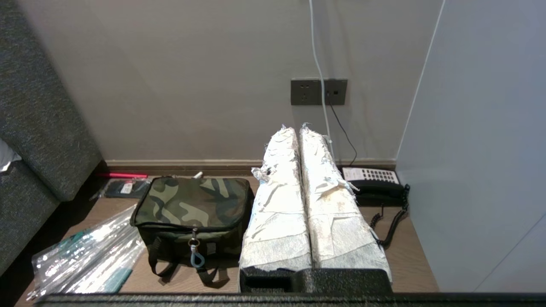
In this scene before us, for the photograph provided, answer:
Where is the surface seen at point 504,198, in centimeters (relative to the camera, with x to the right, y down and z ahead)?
(44.2, 8.1, 52.0)

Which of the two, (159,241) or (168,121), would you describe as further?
(168,121)

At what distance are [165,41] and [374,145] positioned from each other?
783mm

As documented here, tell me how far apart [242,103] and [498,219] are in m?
0.732

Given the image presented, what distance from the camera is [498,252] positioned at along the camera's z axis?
539mm

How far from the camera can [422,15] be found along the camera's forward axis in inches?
28.75

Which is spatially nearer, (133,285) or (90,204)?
(133,285)

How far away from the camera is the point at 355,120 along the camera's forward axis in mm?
954

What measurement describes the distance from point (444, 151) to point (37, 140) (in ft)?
3.732

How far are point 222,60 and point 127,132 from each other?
1.589ft

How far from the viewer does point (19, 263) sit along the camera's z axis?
0.836 m

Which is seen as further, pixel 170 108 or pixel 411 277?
pixel 170 108

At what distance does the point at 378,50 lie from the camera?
0.794 meters

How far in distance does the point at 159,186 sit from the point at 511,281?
0.890m

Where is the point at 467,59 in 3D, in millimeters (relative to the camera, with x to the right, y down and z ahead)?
(443, -220, 619)

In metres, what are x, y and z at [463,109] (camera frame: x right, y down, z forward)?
(0.445, -0.109, 0.636)

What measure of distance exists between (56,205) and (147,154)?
335 millimetres

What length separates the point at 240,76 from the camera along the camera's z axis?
858mm

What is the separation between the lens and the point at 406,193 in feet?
3.128

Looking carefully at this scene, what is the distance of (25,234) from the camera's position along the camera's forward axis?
79.5 centimetres

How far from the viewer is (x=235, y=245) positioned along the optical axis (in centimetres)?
79.6
